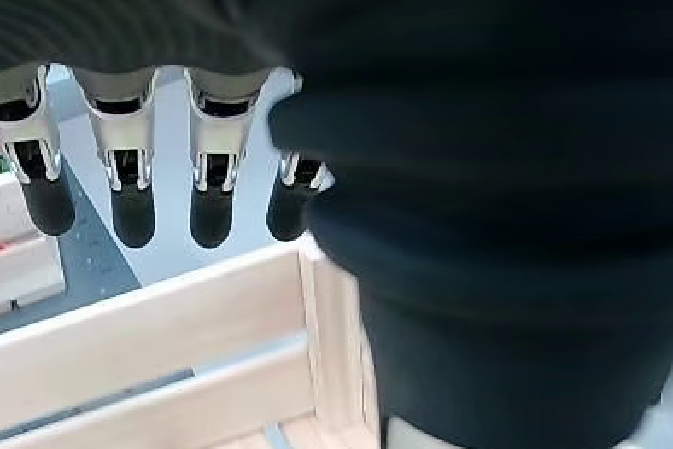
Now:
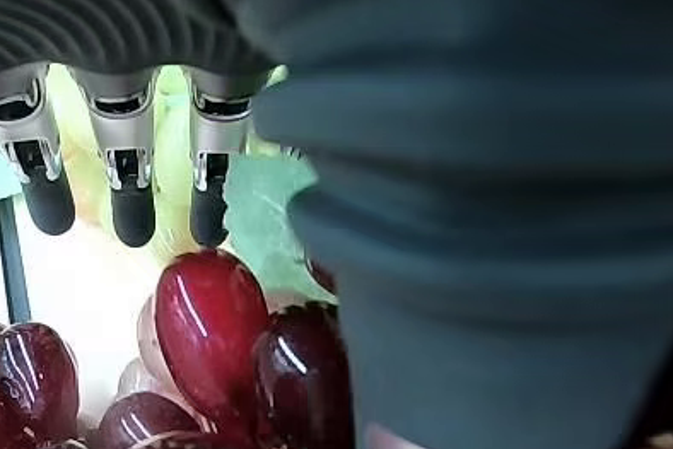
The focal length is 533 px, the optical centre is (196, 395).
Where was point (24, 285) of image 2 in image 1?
out of view
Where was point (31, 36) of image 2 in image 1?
on the gripper
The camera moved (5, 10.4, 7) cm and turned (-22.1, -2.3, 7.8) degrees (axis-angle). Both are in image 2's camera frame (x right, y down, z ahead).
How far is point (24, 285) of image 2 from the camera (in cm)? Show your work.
Match in image 1: out of view, so can't triangulate
Depth by eye: about 22.4 cm
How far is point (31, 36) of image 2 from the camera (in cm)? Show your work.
Match in image 1: it moves with the camera, so can't triangulate
Depth by eye: about 7.5 cm
